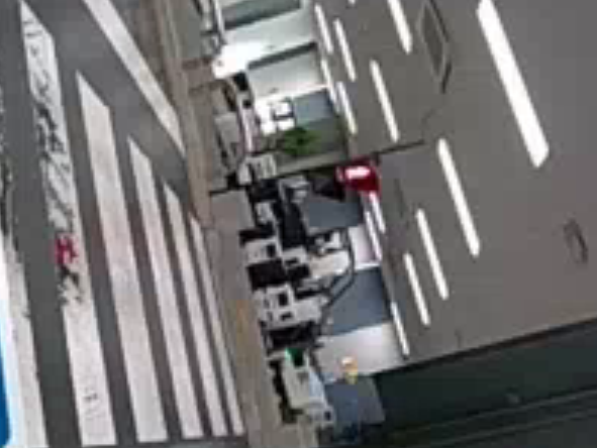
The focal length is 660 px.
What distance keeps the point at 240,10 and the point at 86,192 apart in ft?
17.361

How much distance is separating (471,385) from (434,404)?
4.02 inches

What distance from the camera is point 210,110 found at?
26.343 ft

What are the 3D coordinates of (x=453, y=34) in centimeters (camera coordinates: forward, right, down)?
(580.6, 122.0, -154.4)

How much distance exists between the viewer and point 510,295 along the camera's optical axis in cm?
596.8

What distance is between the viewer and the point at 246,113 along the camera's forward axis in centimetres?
821.0

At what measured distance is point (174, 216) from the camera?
5.589 metres

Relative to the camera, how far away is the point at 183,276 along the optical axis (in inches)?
209.62

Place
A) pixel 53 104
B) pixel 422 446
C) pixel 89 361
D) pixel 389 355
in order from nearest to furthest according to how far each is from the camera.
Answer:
pixel 422 446
pixel 89 361
pixel 53 104
pixel 389 355

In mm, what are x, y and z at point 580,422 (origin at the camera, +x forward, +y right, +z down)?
(1648, 652, 472)

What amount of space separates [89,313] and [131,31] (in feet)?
12.788

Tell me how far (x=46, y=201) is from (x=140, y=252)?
4.572ft

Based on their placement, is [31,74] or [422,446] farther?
[31,74]

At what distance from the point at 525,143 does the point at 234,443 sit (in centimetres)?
335.3

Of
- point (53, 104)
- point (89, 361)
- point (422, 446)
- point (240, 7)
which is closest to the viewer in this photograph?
point (422, 446)

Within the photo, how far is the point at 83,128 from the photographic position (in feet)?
12.208

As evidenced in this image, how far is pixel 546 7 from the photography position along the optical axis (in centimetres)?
407.8

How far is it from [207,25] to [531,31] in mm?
4681

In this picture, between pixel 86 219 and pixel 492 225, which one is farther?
pixel 492 225

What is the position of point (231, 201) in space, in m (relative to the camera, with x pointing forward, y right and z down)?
(7.600, -0.795, -0.259)

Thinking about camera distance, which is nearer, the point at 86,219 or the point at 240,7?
the point at 86,219

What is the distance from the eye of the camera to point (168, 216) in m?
5.429

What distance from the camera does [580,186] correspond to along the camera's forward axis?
421.2 centimetres
